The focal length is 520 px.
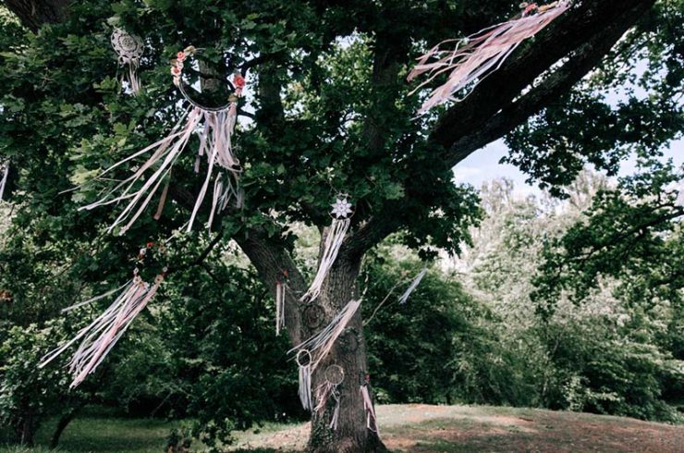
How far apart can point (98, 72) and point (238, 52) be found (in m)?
1.45

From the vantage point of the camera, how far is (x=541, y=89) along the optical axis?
20.4 ft

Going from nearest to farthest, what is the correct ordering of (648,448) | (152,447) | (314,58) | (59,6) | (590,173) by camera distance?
1. (314,58)
2. (59,6)
3. (648,448)
4. (152,447)
5. (590,173)

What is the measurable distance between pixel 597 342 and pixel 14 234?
652 inches

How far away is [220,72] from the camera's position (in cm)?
461

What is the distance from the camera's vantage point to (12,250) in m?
7.76

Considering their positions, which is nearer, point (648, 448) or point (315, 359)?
point (315, 359)

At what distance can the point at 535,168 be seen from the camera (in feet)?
27.8

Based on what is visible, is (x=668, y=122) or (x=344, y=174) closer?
(x=344, y=174)

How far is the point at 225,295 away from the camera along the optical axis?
8.17 meters

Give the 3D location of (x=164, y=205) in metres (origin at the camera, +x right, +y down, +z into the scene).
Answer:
(-1.64, -0.19, 4.83)

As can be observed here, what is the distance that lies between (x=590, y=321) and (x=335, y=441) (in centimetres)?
1326

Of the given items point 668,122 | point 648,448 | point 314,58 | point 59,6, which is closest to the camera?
point 314,58

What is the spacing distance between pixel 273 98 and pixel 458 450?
6.03 meters

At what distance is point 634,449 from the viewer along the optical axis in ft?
30.3

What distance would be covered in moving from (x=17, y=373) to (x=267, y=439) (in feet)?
15.2

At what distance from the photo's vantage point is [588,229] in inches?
418

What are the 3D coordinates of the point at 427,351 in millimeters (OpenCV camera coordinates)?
(2717, 3980, 16672)

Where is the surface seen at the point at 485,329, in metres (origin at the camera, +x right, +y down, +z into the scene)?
(4.65, 3.33, 16.97)

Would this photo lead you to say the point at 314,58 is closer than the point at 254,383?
Yes

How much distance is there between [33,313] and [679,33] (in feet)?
40.3

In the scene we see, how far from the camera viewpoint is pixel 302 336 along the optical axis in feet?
21.8

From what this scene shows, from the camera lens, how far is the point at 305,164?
4.96m
